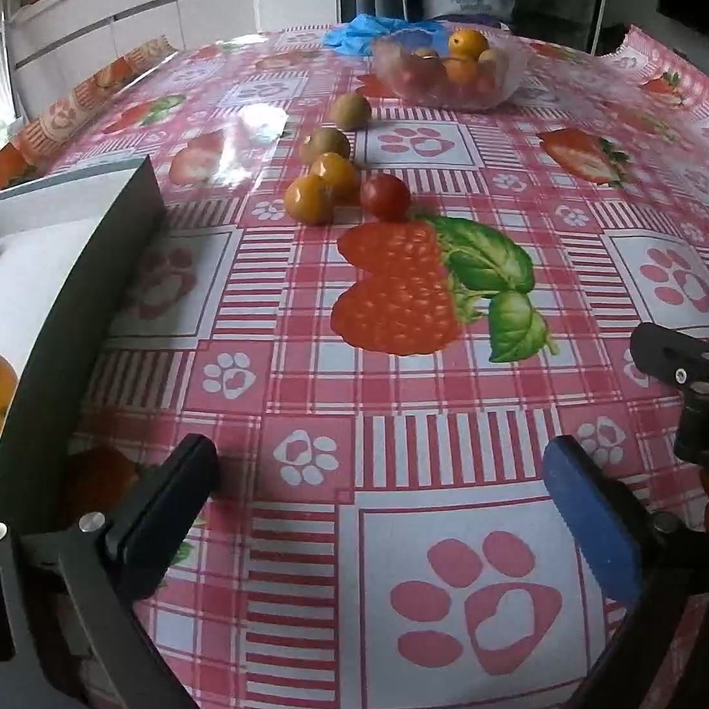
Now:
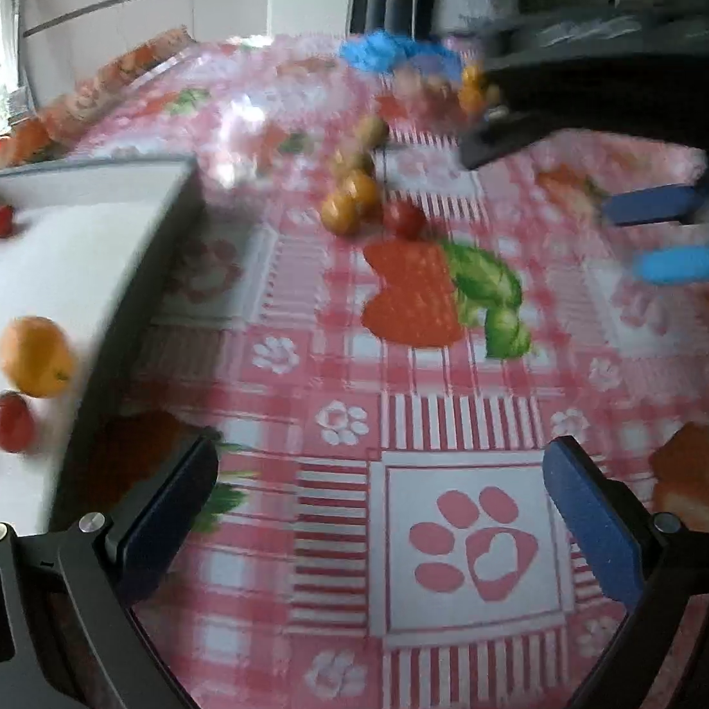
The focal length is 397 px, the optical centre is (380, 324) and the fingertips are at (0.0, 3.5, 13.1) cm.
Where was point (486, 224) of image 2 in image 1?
[486, 197]
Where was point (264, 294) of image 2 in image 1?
[221, 303]
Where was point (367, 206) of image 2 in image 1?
[340, 188]
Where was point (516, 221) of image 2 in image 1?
[522, 191]
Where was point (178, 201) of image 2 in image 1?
[127, 208]
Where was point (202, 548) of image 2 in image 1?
[149, 605]
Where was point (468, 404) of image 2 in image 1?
[468, 422]
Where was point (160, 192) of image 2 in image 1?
[111, 201]
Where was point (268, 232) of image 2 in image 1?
[230, 232]
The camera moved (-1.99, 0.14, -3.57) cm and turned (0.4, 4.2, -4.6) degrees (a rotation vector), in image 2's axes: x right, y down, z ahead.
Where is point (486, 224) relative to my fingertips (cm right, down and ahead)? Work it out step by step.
Match in image 1: (486, 197)
Lens distortion: small
With the camera's turn undone = (486, 197) rotated by (-0.4, -4.2, 4.6) degrees = (465, 210)
Shift in x = 465 - 486 = -21 px
Pixels from centre = 465 - 380 = 85 px
Depth = (focal length * move right - pixels from centre * move ahead) / shift = (397 * (-1.99) - 85 * (-3.57)) / (-21) = (-790.03 - (-303.45)) / (-21) = -486.58 / (-21) = 23.2 cm
Right of the camera ≈ 6.5 cm
Down from the camera ≈ -6.1 cm
From the fingertips = (right, down, depth) - fingertips = (6.5, -6.1, 23.2) - (0.0, 3.5, 13.1) = (6.5, -9.6, 10.1) cm
Between the fingers? no
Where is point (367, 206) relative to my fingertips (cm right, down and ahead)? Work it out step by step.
Match in image 1: (340, 188)
Lens distortion: small
With the camera's turn undone = (340, 188) rotated by (-0.4, -4.2, 4.6) degrees = (322, 186)
Shift in x = 322 - 367 = -45 px
Pixels from centre = 322 - 380 = -58 px
Depth = (focal length * move right - pixels from centre * move ahead) / shift = (397 * (-1.99) - (-58) * (-3.57)) / (-45) = (-790.03 - 207.06) / (-45) = -997.09 / (-45) = 22.2 cm
Right of the camera ≈ -0.7 cm
Down from the camera ≈ -6.8 cm
From the fingertips = (right, down, depth) - fingertips = (-0.7, -6.8, 22.2) - (0.0, 3.5, 13.1) = (-0.7, -10.3, 9.1) cm
Between the fingers? no
